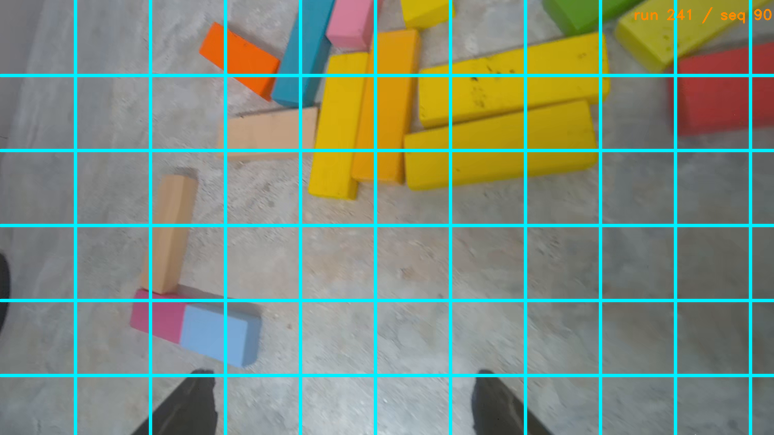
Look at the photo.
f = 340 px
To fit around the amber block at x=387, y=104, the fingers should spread 3.3 centimetres.
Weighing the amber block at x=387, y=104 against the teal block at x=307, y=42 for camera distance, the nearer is the amber block.
